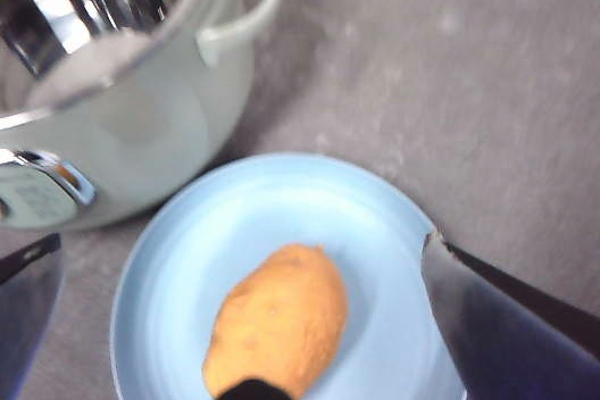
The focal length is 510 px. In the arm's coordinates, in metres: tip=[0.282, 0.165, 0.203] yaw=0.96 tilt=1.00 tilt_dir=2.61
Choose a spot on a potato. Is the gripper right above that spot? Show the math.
Potato: pixel (281, 322)
Going straight down, the gripper lands at: (277, 369)
Offset right in the image ≈ 0.002 m
Offset up in the image ≈ 0.021 m
Image right, in the arm's axes = (cos(yaw), sin(yaw)) = (cos(0.96), sin(0.96)) = (0.574, 0.819)
Image up, in the arm's axes = (-sin(yaw), cos(yaw)) = (-0.819, 0.574)
Move = offset right × image right + offset up × image up = 0.002 × (0.574, 0.819) + 0.021 × (-0.819, 0.574) = (-0.016, 0.014) m
Target = tip + move = (0.282, 0.165) + (-0.016, 0.014) = (0.266, 0.179) m
Length of the move = √((-0.016)² + 0.014²) = 0.021 m
Lined up (within 0.02 m)? 0.021 ≥ 0.02, so no
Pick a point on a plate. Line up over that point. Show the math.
Plate: pixel (203, 253)
Going straight down, the gripper lands at: (277, 369)
Offset right in the image ≈ -0.049 m
Offset up in the image ≈ 0.082 m
Image right, in the arm's axes = (cos(yaw), sin(yaw)) = (cos(0.96), sin(0.96)) = (0.574, 0.819)
Image up, in the arm's axes = (-sin(yaw), cos(yaw)) = (-0.819, 0.574)
Move = offset right × image right + offset up × image up = -0.049 × (0.574, 0.819) + 0.082 × (-0.819, 0.574) = (-0.095, 0.007) m
Target = tip + move = (0.282, 0.165) + (-0.095, 0.007) = (0.187, 0.172) m
Length of the move = √((-0.095)² + 0.007²) = 0.095 m
Lined up before the move (within 0.02 m)? 0.095 ≥ 0.02, so no
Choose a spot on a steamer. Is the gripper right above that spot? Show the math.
Steamer: pixel (44, 14)
Going straight down, the gripper lands at: (277, 369)
Offset right in the image ≈ -0.171 m
Offset up in the image ≈ 0.258 m
Image right, in the arm's axes = (cos(yaw), sin(yaw)) = (cos(0.96), sin(0.96)) = (0.574, 0.819)
Image up, in the arm's axes = (-sin(yaw), cos(yaw)) = (-0.819, 0.574)
Move = offset right × image right + offset up × image up = -0.171 × (0.574, 0.819) + 0.258 × (-0.819, 0.574) = (-0.309, 0.008) m
Target = tip + move = (0.282, 0.165) + (-0.309, 0.008) = (-0.027, 0.173) m
Length of the move = √((-0.309)² + 0.008²) = 0.309 m
Lined up (within 0.02 m)? 0.309 ≥ 0.02, so no
